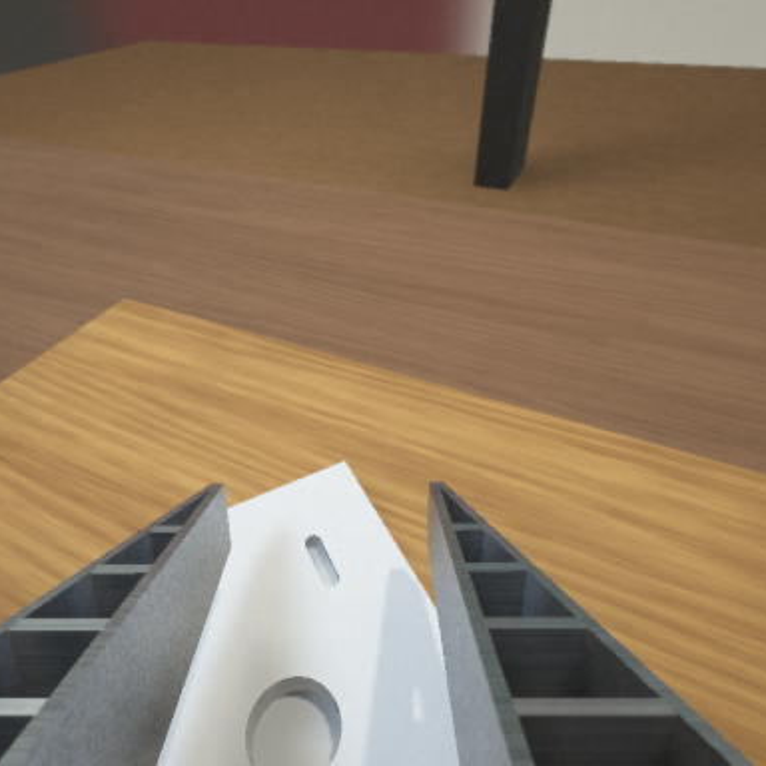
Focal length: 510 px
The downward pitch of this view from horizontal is 41°.
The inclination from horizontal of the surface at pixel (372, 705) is 0°.
